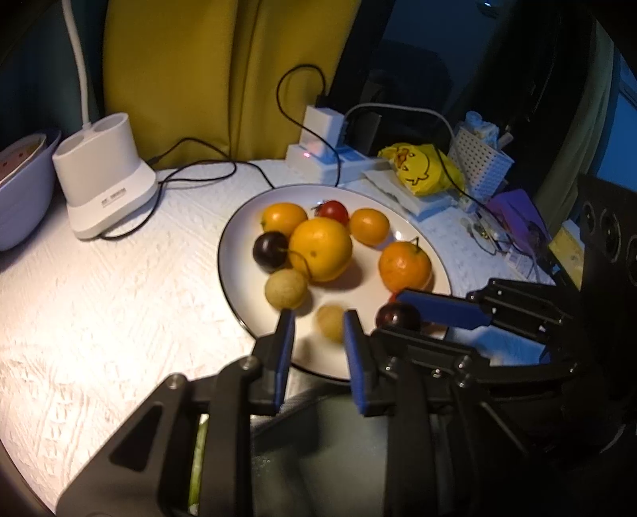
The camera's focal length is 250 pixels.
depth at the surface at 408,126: 0.301 meters
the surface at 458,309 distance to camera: 0.120 meters
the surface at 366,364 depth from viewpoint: 0.078 meters
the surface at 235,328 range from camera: 0.143 meters
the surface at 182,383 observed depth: 0.064 meters
